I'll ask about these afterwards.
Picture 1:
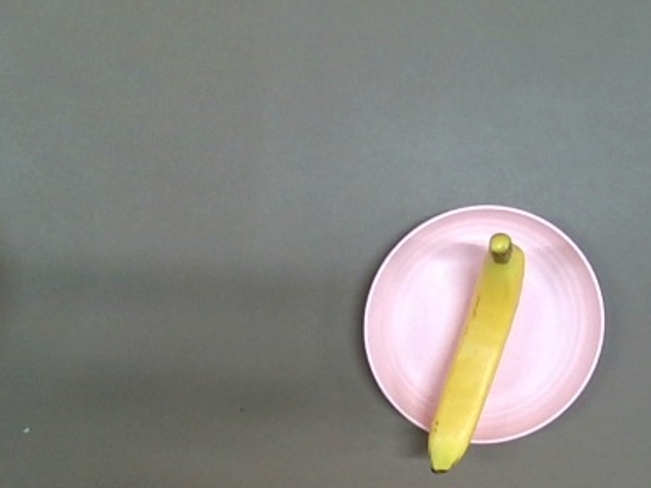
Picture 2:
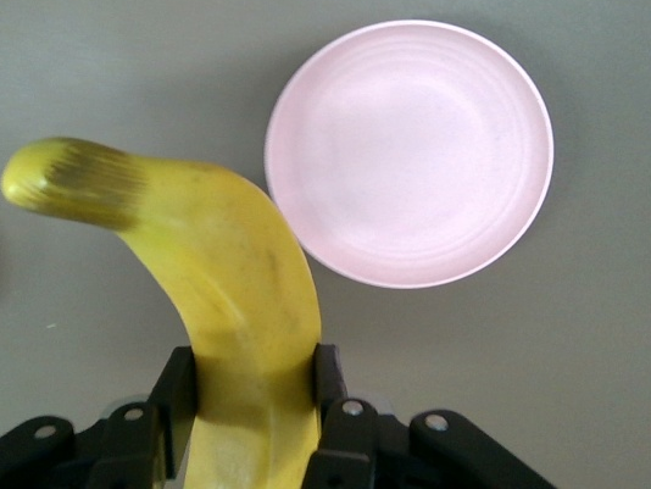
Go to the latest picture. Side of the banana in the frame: left.
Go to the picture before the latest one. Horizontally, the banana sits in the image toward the right.
